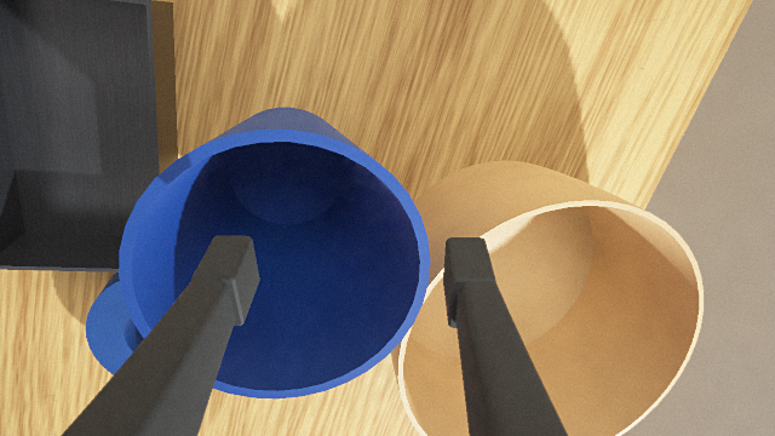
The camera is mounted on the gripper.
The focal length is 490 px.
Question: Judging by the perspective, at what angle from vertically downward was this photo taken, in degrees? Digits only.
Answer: 25

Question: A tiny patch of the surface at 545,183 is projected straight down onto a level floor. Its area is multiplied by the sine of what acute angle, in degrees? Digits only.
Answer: 3

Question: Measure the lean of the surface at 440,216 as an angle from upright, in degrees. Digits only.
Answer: 4

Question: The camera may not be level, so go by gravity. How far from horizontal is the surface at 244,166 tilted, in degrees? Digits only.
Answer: 0

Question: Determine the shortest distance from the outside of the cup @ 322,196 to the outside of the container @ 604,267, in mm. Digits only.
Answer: 17

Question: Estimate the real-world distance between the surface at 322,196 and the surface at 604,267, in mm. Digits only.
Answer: 153

